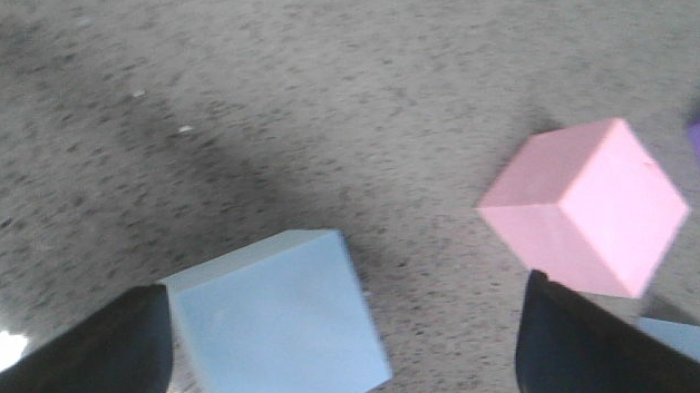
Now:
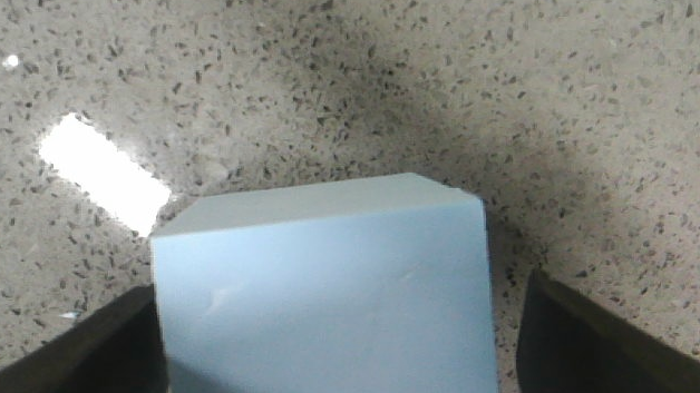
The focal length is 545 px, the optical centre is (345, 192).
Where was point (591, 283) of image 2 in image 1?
[407, 268]
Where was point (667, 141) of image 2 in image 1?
[424, 176]
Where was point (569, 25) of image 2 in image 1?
[353, 123]
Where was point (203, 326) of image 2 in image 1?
[212, 334]
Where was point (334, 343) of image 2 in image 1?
[282, 324]
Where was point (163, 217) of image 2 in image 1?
hidden
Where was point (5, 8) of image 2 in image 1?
out of view
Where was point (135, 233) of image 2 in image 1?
hidden
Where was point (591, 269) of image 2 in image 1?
[405, 260]
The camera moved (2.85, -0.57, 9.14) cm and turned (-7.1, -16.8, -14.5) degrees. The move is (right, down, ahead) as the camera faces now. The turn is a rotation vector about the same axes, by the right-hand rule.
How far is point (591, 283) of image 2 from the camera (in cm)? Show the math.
Match in image 1: (407, 268)
Lens distortion: small
Without the rotation = (407, 268) rotated by (7.1, 16.8, 14.5) degrees = (562, 238)
Shift in y = 238 − 283 = -45 px
Pixels from centre = 238 − 192 = 46 px
Depth = (focal length × move down − pixels from centre × move ahead) / shift = (545 × (-0.57) − 46 × 9.14) / (-45) = (-310.65 − 420.44) / (-45) = -731.09 / (-45) = 16.2 cm
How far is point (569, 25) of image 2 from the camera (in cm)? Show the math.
Match in image 1: (353, 123)
Lens distortion: small
Without the rotation = (353, 123) rotated by (7.1, 16.8, 14.5) degrees = (547, 73)
Shift in y = 73 − 25 = 48 px
Pixels from centre = 73 − 192 = -119 px
Depth = (focal length × move down − pixels from centre × move ahead) / shift = (545 × (-0.57) − (-119) × 9.14) / 48 = (-310.65 − (-1087.66)) / 48 = 777.01 / 48 = 16.2 cm
